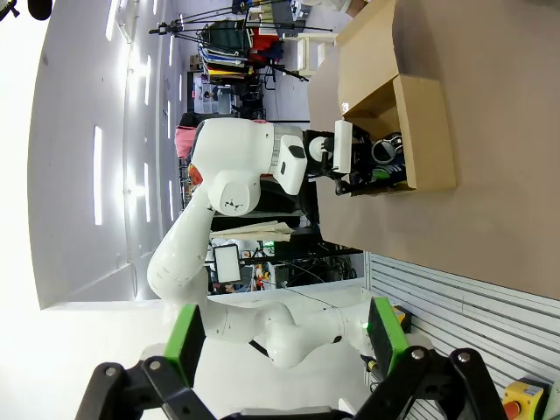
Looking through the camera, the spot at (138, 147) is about 15.5 ft away.
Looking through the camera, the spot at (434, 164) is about 1.4 ft away.
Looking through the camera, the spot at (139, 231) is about 15.0 ft away.
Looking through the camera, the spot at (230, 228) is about 6.9 ft away.
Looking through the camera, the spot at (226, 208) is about 1.8 ft away.
